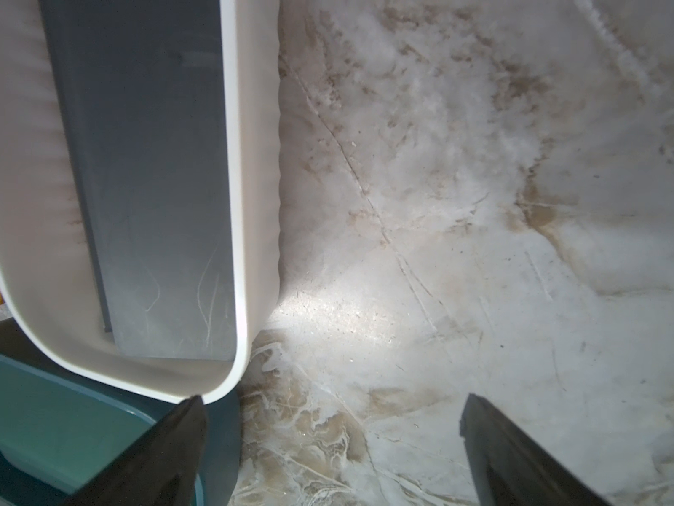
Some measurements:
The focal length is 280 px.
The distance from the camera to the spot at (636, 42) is 122 millimetres.
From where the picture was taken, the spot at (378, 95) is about 151 millimetres away.
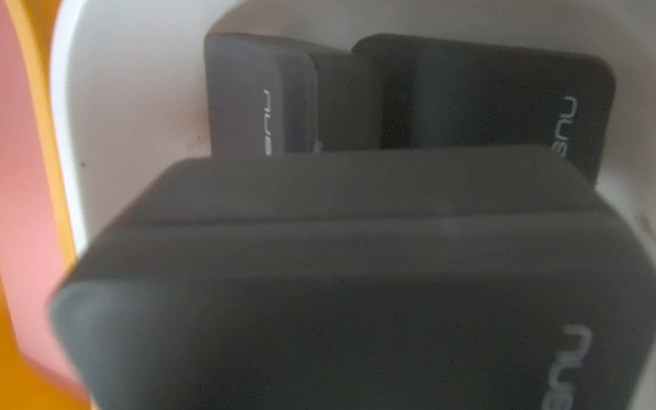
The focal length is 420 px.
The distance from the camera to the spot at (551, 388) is 47 millimetres.
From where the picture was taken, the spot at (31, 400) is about 263 millimetres away.
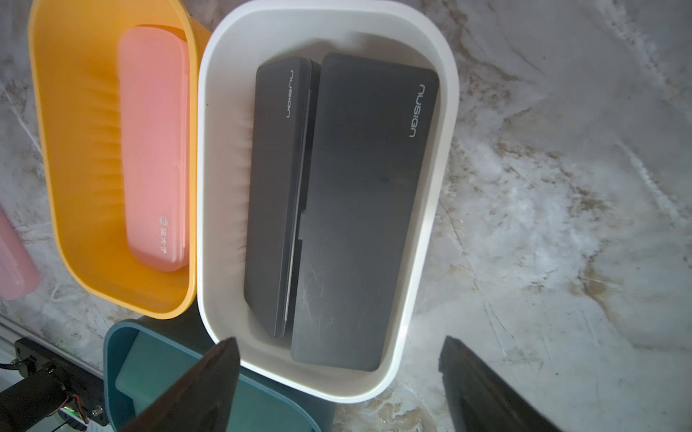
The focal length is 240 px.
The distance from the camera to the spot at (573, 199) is 176 millimetres.
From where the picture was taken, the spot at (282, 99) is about 165 millimetres away.
